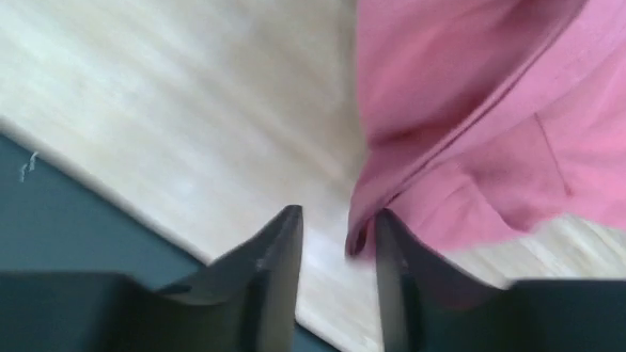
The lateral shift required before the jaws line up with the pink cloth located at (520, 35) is 6cm right.
